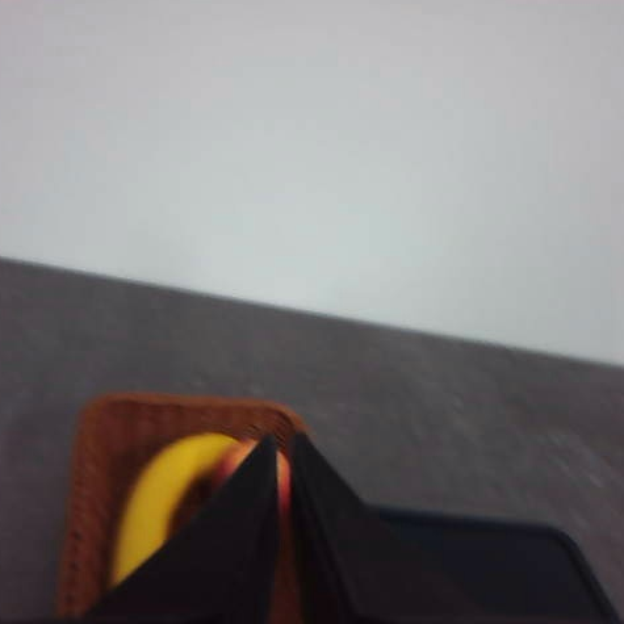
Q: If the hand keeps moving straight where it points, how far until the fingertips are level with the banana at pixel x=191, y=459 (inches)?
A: 12
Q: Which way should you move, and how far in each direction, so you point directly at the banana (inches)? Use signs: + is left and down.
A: 3, 9
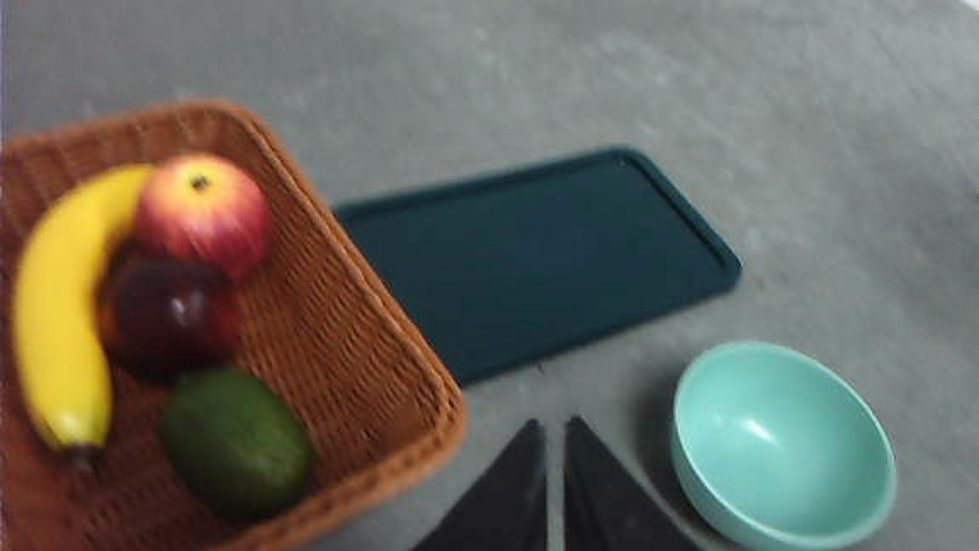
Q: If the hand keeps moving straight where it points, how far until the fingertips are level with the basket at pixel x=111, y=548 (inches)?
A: 7
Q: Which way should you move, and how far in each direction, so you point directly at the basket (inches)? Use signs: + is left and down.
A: 8, 7
